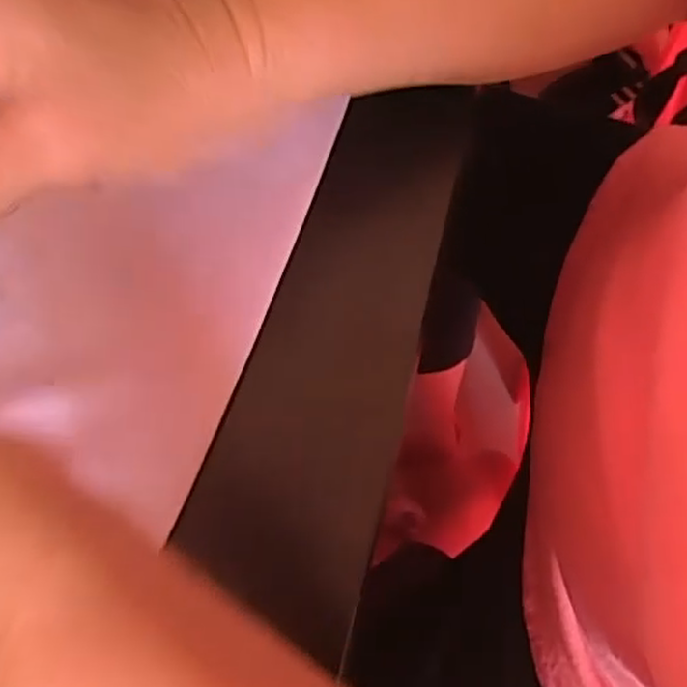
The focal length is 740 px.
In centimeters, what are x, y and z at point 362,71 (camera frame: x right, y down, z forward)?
(0.9, -10.1, 26.9)

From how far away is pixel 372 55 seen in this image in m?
0.265

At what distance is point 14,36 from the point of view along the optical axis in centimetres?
20.5

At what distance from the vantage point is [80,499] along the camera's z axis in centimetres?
20.5

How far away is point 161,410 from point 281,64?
138 mm

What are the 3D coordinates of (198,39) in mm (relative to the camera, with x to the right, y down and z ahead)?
(-43, -96, 236)

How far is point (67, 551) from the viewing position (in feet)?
0.627

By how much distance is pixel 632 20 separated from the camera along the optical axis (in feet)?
0.918

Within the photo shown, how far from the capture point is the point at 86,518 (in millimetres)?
202

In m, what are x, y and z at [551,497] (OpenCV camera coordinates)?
(0.117, 0.083, 0.397)

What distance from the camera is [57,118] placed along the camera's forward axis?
21.8cm

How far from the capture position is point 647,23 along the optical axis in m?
0.284

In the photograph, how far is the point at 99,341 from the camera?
31.9cm
